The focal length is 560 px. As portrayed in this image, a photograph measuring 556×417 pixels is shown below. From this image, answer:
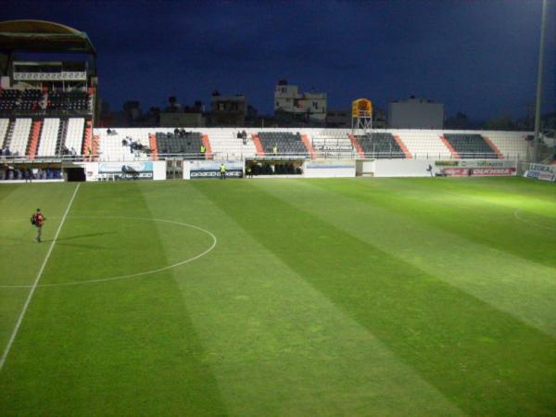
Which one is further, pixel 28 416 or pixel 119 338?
pixel 119 338

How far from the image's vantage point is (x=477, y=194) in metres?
35.7

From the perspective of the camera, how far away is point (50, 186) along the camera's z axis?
37.7 meters

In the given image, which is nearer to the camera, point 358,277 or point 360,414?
point 360,414

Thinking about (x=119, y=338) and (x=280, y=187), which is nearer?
(x=119, y=338)

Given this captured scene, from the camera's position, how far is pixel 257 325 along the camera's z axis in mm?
12234

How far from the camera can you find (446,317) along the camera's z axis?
1277cm

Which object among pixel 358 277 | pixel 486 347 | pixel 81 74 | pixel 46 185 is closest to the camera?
pixel 486 347

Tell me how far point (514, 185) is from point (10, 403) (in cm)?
3878

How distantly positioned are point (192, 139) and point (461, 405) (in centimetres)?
4415

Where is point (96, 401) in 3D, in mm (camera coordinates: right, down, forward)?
(-2850, 3039, 8883)

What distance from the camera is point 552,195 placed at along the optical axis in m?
35.0

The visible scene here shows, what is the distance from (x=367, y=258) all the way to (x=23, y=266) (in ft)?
34.9

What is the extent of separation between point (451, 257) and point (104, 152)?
3502 cm

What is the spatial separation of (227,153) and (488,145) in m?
26.5

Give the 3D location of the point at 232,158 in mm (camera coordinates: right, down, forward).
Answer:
(-3881, -4195, 47781)

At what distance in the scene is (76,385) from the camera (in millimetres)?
9391

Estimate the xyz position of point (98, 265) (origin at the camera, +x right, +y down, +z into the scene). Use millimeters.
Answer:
(-5428, 1725, 17094)

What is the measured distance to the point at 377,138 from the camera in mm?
54812

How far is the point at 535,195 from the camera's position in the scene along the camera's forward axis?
116ft

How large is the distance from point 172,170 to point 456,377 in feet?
119

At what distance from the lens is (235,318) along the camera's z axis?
12664mm

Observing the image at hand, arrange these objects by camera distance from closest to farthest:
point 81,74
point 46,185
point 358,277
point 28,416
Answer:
point 28,416 → point 358,277 → point 46,185 → point 81,74
